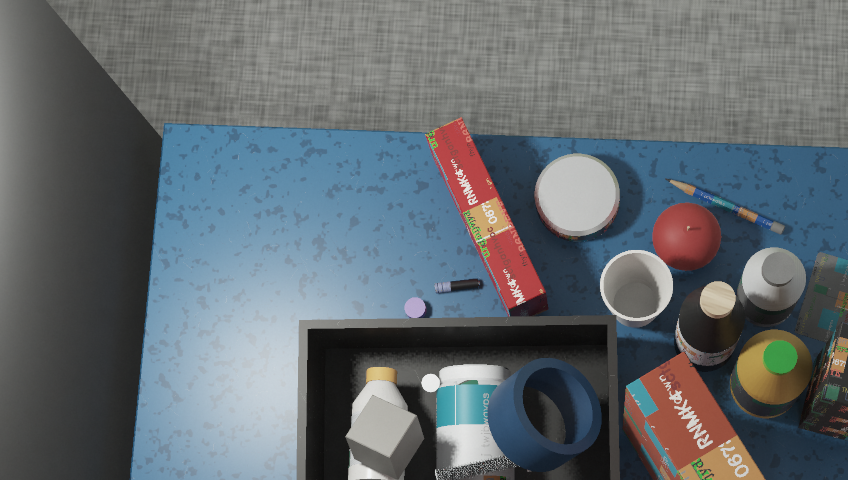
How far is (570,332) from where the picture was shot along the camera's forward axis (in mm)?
1799

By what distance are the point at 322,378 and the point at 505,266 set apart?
0.727 ft

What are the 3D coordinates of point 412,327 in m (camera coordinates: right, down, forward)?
(-0.011, 0.083, 1.773)

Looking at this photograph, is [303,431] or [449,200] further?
[449,200]

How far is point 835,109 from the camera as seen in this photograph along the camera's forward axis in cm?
284.4

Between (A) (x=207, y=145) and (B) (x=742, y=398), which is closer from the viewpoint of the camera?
(B) (x=742, y=398)

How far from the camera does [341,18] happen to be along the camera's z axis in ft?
9.677

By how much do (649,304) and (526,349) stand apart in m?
0.131

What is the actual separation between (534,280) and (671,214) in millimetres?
156

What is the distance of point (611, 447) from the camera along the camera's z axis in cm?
172.9

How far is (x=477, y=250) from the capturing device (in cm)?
188.9

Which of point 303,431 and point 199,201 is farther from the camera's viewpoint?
point 199,201

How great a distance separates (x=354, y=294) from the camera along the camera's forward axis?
1907 mm

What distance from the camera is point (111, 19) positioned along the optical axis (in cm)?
298.5

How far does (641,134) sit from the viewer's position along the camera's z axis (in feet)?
9.394

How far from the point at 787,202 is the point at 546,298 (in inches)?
10.63

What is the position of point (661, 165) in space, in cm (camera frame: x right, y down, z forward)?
(24.1, -7.6, 190.6)
